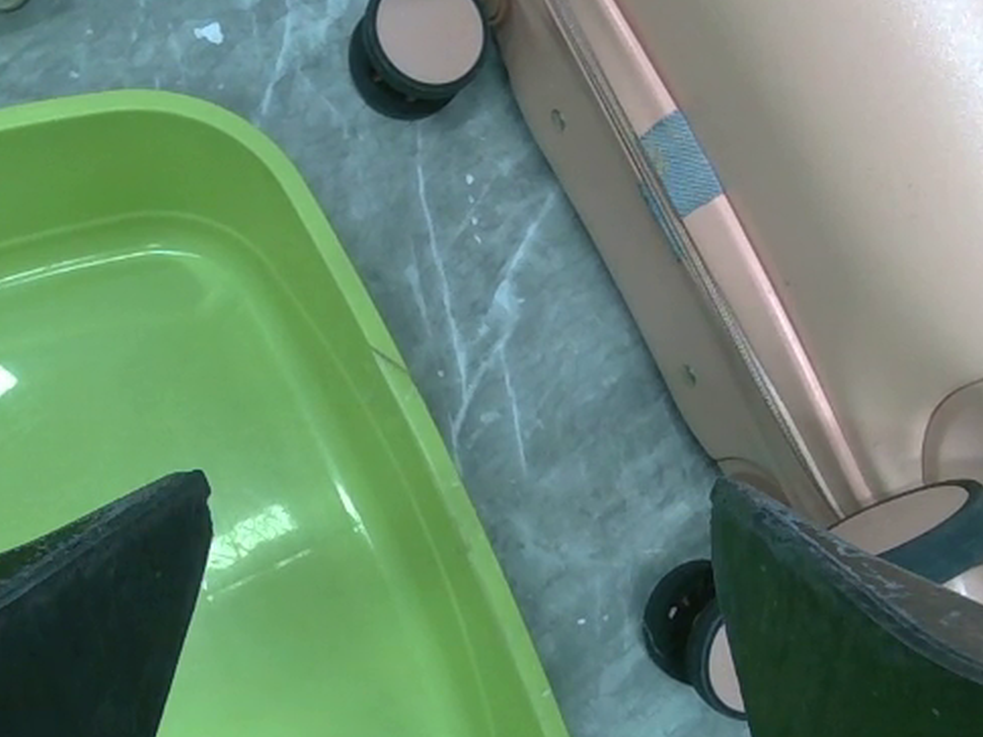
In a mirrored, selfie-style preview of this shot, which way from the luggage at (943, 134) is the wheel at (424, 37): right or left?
right

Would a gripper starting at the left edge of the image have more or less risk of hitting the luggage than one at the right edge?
less

